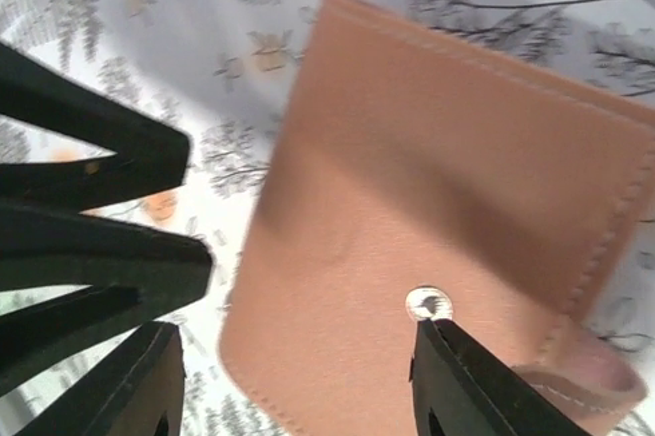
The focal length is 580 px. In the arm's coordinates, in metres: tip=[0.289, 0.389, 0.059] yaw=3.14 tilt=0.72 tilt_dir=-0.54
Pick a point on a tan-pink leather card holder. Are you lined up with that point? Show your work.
Tan-pink leather card holder: at (467, 174)
Where the gripper would land if lowered straight down: (404, 292)
Error right in the image ≈ 0.013 m
Error up in the image ≈ 0.026 m
Image right, in the arm's axes = (cos(yaw), sin(yaw)) = (cos(3.14), sin(3.14)) = (-1.000, 0.002)
Image up, in the arm's axes = (-sin(yaw), cos(yaw)) = (-0.002, -1.000)
Move = error right · image right + error up · image up = 0.013 · (-1.000, 0.002) + 0.026 · (-0.002, -1.000) = (-0.013, -0.026) m
New position = tip + move = (0.289, 0.389) + (-0.013, -0.026) = (0.276, 0.363) m
Length of the move = √((-0.013)² + (-0.026)²) = 0.029 m
Lined up (within 0.02 m)? 0.029 ≥ 0.02, so no
